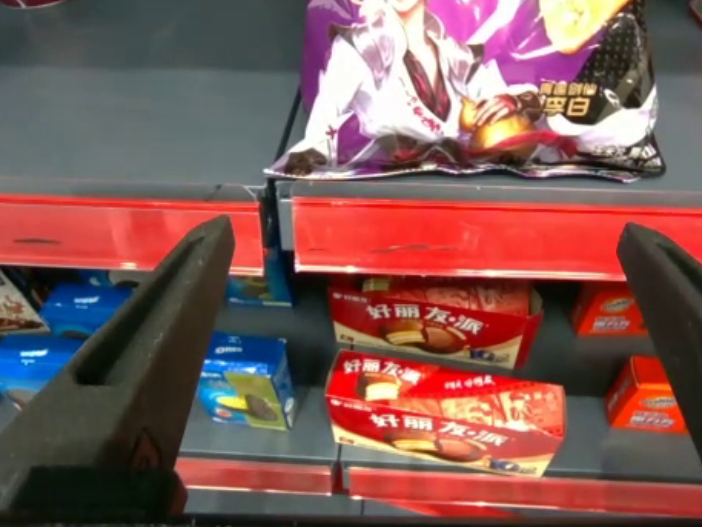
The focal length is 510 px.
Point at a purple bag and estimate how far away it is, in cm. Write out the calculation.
Location: (476, 74)
Edge pixels: (303, 77), (652, 77)
Apparent span = 652 − 303 = 349 px
Actual span ≈ 15.4 cm
Distance from the camera = focal length × actual span / apparent span = 510 × 15.4 / 349 = 22.5 cm
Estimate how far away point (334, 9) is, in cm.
21.1
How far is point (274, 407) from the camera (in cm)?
52.1
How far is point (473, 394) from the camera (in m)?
0.478
